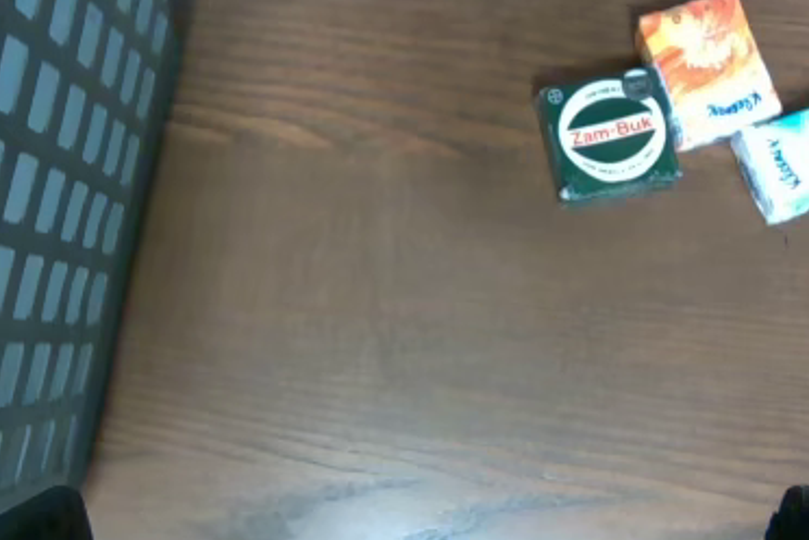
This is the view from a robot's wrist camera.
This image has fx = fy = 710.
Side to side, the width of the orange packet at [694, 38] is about 4.9 cm.
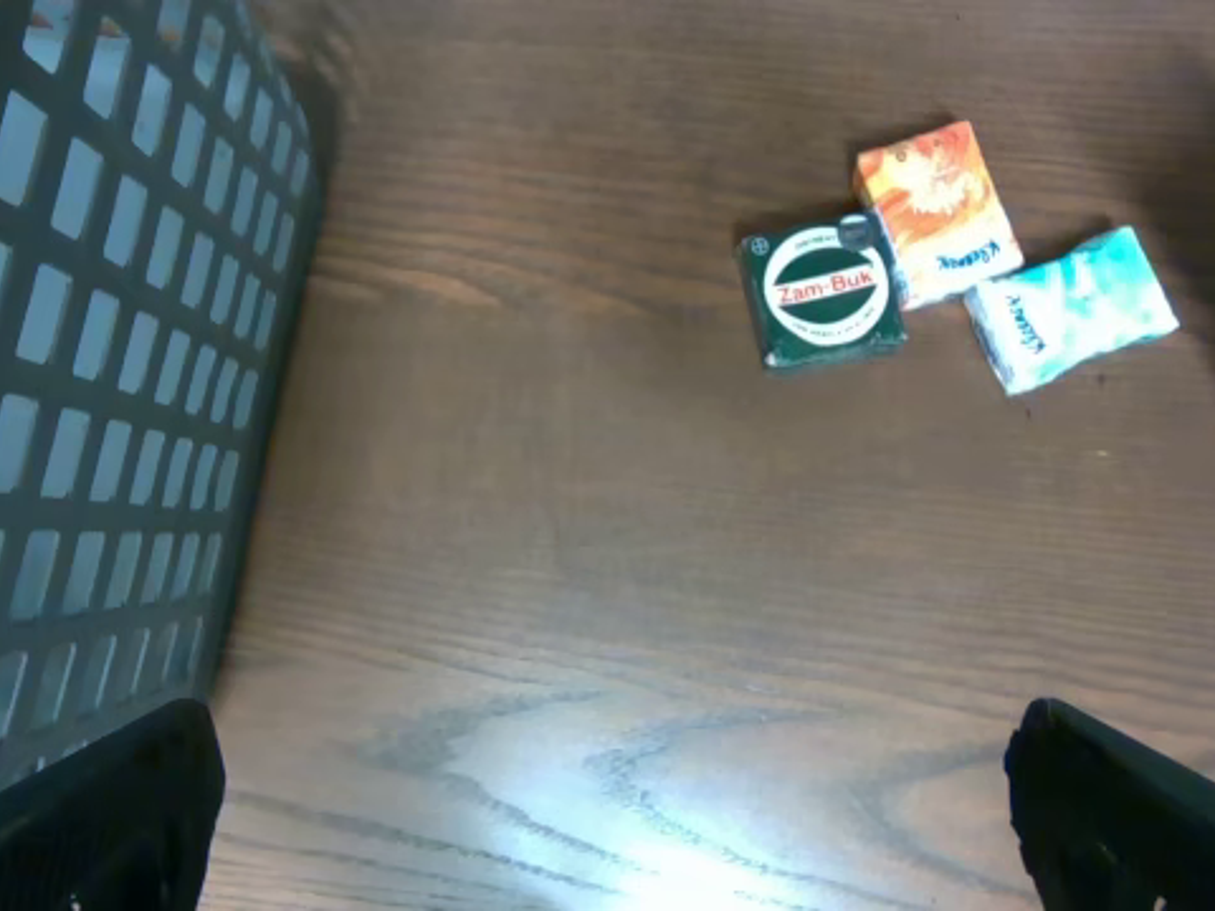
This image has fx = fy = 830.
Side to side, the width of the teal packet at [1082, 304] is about 4.4 cm.
